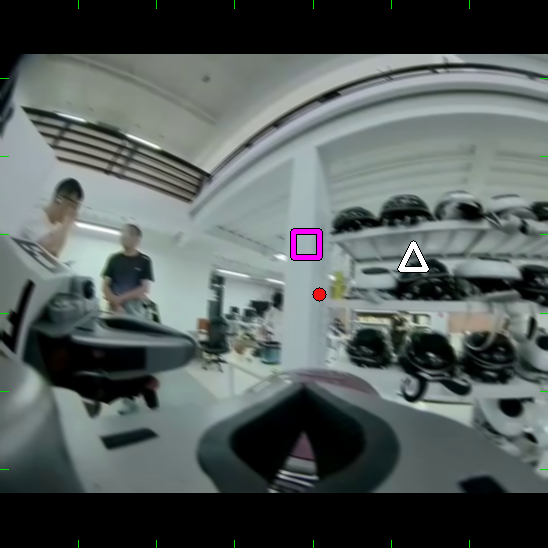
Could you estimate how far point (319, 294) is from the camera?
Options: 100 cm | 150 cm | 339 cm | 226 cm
100 cm

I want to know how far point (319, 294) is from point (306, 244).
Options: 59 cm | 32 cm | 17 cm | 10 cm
32 cm

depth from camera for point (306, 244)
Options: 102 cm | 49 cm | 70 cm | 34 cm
102 cm

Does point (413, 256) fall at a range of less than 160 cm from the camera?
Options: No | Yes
Yes

